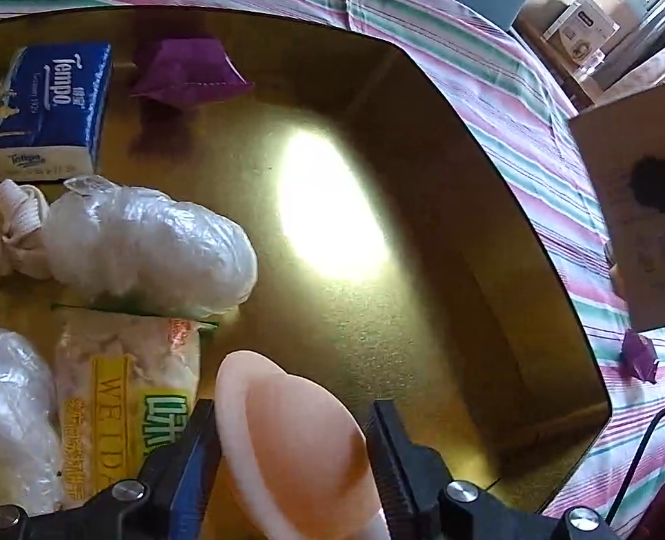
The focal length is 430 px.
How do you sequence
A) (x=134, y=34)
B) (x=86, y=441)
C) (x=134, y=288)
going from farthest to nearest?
1. (x=134, y=34)
2. (x=134, y=288)
3. (x=86, y=441)

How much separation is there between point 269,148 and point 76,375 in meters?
0.166

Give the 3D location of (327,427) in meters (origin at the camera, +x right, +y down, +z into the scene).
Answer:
(-0.001, 0.044, 0.113)

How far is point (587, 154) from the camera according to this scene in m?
0.149

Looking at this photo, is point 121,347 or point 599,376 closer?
point 121,347

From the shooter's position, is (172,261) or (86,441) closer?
(86,441)

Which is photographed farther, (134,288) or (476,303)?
(476,303)

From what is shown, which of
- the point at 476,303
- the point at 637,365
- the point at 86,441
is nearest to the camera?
the point at 86,441

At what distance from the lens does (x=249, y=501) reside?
91 millimetres

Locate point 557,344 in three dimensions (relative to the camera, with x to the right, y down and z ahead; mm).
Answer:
(125, 39, 210)

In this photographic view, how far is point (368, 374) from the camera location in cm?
19.1

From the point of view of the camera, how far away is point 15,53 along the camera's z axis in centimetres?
14.5

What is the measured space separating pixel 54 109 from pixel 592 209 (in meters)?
0.595

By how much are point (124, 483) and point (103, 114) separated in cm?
17.9

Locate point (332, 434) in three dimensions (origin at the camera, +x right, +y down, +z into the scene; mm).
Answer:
(1, 46, 112)

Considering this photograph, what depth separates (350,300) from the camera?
8.15 inches

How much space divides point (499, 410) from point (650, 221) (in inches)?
5.21

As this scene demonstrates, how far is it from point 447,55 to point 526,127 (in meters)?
0.140

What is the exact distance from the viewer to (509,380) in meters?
0.231

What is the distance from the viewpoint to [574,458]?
15.9cm

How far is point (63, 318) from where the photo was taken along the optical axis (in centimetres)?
12.0

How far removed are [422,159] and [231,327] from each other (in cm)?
17.1

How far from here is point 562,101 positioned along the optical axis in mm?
598
